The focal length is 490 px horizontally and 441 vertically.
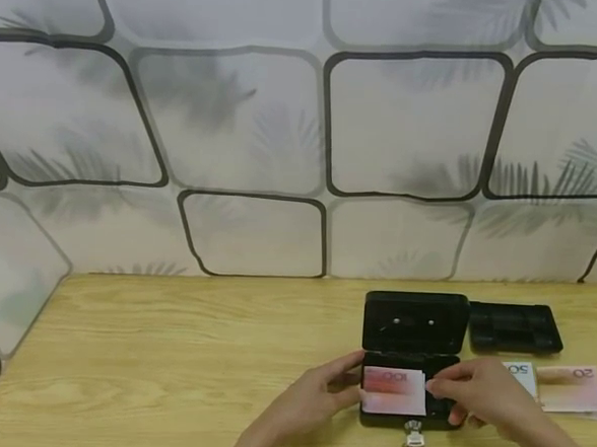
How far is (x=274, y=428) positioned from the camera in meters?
0.459

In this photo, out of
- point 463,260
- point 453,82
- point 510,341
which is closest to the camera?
point 453,82

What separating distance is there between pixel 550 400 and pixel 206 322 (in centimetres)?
46.5

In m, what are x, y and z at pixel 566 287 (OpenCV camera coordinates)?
(0.408, 0.107, 0.699)

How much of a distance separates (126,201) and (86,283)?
18.4 cm

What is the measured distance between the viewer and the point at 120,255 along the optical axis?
742mm

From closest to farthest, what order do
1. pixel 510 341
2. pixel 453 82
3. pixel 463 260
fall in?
pixel 453 82 → pixel 510 341 → pixel 463 260

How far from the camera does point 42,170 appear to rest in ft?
2.066

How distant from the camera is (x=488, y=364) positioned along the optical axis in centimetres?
48.7

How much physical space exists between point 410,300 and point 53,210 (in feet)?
1.574

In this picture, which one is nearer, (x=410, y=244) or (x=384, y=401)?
(x=384, y=401)

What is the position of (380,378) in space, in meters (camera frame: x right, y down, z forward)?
(0.101, 0.213, 0.578)

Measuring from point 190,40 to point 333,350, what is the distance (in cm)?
44.2

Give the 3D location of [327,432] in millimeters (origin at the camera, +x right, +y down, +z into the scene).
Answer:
(33, 269, 539)

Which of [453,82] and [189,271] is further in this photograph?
[189,271]

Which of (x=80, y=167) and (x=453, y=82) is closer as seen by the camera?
(x=453, y=82)

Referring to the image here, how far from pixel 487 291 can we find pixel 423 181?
0.228m

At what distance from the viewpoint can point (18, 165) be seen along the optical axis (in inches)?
24.52

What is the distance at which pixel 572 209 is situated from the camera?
61.4 centimetres

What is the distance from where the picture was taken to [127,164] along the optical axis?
2.033 ft

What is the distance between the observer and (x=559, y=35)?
18.74 inches

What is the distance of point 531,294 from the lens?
67.7cm

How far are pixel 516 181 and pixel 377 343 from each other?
281mm
